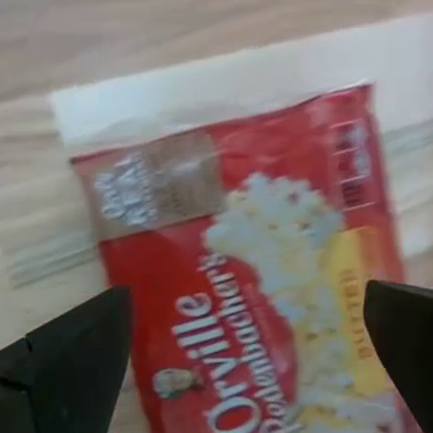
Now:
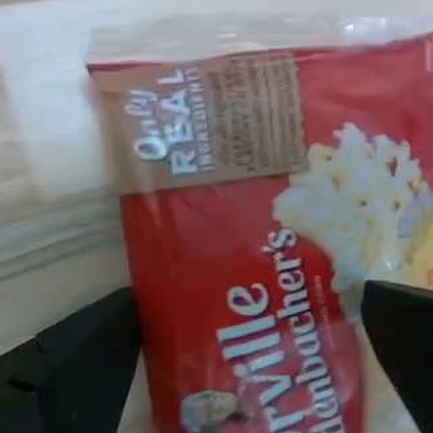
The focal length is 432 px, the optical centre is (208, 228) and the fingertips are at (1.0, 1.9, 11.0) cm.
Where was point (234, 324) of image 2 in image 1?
[185, 322]
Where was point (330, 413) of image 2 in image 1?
[269, 383]
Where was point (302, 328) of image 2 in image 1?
[240, 323]
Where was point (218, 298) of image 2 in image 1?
[170, 305]
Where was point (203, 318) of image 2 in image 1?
[161, 319]
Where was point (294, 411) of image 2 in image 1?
[240, 382]
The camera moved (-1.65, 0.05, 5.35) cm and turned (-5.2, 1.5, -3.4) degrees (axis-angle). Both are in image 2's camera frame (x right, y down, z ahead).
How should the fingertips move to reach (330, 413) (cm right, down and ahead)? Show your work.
Match in image 1: (269, 383)
Lens distortion: small
Without the rotation = (269, 383) rotated by (5.2, -1.5, 3.4) degrees = (248, 343)
Parallax in x = 248 - 330 = -82 px
Pixels from centre = 248 - 208 = 40 px
Depth = (focal length * move right - pixels from centre * move ahead) / parallax = (432 * (-1.65) - 40 * 5.35) / (-82) = (-712.8 - 214) / (-82) = -926.8 / (-82) = 11.3 cm
Right of the camera = (x - centre x) * depth / focal length = (330 - 208) * 11.3 / 432 = 3.2 cm
Down from the camera = (y - centre y) * depth / focal length = (413 - 228) * 11.3 / 432 = 4.8 cm
From the fingertips = (right, down, depth) - fingertips = (3.2, 4.8, 11.3) - (1.0, 1.9, 11.0) = (2.2, 2.9, 0.3) cm
If I closed now, would that point be between the fingertips? no
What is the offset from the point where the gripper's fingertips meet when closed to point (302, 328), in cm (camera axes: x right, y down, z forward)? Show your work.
Match in image 1: (240, 323)
Lens distortion: small
Without the rotation = (240, 323) rotated by (5.2, -1.5, 3.4) degrees = (224, 284)
Parallax in x = 224 - 302 = -78 px
Pixels from centre = 224 - 208 = 16 px
Depth = (focal length * move right - pixels from centre * move ahead) / parallax = (432 * (-1.65) - 16 * 5.35) / (-78) = (-712.8 - 85.6) / (-78) = -798.4 / (-78) = 10.2 cm
Right of the camera = (x - centre x) * depth / focal length = (302 - 208) * 10.2 / 432 = 2.2 cm
Down from the camera = (y - centre y) * depth / focal length = (328 - 228) * 10.2 / 432 = 2.4 cm
From the fingertips = (right, down, depth) - fingertips = (2.2, 2.4, 10.2) - (1.0, 1.9, 11.0) = (1.2, 0.5, -0.8) cm
If I closed now, would that point be between the fingertips? yes
